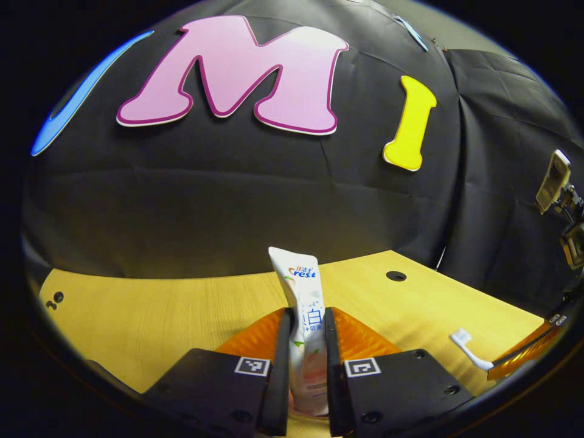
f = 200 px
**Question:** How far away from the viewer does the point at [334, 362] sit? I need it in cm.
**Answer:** Approximately 6.4 centimetres.

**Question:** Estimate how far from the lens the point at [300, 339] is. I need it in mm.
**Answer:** Around 99 millimetres.

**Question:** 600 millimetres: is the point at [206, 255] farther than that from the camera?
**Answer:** No

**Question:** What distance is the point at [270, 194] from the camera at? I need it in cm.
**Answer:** I'd estimate 32.2 centimetres.

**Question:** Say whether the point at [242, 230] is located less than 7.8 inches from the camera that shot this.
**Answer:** No

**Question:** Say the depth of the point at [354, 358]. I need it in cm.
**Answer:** Its depth is about 6.6 centimetres.

